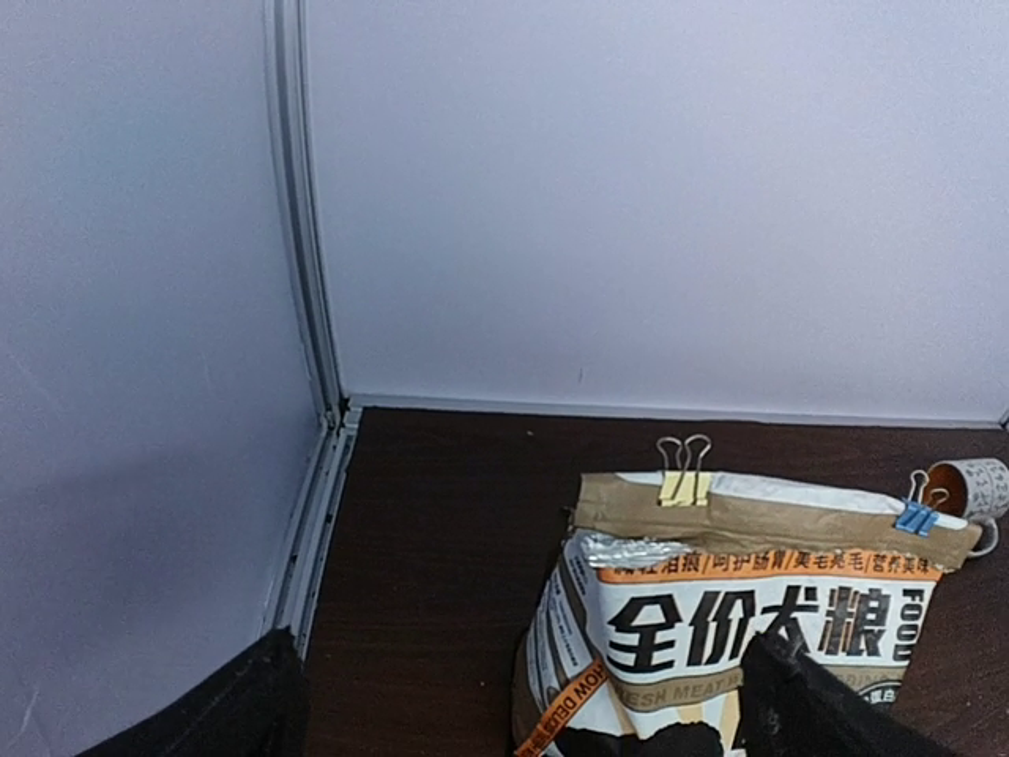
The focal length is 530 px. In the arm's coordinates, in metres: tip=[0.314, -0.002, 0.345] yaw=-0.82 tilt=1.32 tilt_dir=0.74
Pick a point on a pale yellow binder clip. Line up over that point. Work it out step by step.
Pale yellow binder clip: at (685, 484)
Going straight down, the gripper lands: below the picture
Error right in the picture ≈ 0.079 m
Error up in the picture ≈ 0.117 m
Picture right, in the arm's axes = (cos(yaw), sin(yaw)) = (cos(-0.82), sin(-0.82)) = (0.682, -0.731)
Picture up, in the arm's axes = (-sin(yaw), cos(yaw)) = (0.731, 0.682)
Move = error right · picture right + error up · picture up = 0.079 · (0.682, -0.731) + 0.117 · (0.731, 0.682) = (0.139, 0.022) m
Target = tip + move = (0.314, -0.002) + (0.139, 0.022) = (0.453, 0.020) m
Distance to move = √(0.139² + 0.022²) = 0.141 m
Already lined up (within 0.02 m)? 0.141 ≥ 0.02, so no
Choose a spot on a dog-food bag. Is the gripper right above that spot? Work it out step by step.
Dog-food bag: at (659, 592)
Going straight down, the gripper lands: below the picture
Error right in the picture ≈ 0.072 m
Error up in the picture ≈ 0.085 m
Picture right, in the arm's axes = (cos(yaw), sin(yaw)) = (cos(-0.82), sin(-0.82)) = (0.682, -0.731)
Picture up, in the arm's axes = (-sin(yaw), cos(yaw)) = (0.731, 0.682)
Move = error right · picture right + error up · picture up = 0.072 · (0.682, -0.731) + 0.085 · (0.731, 0.682) = (0.111, 0.005) m
Target = tip + move = (0.314, -0.002) + (0.111, 0.005) = (0.425, 0.003) m
Distance to move = √(0.111² + 0.005²) = 0.111 m
Lined up (within 0.02 m)? 0.111 ≥ 0.02, so no
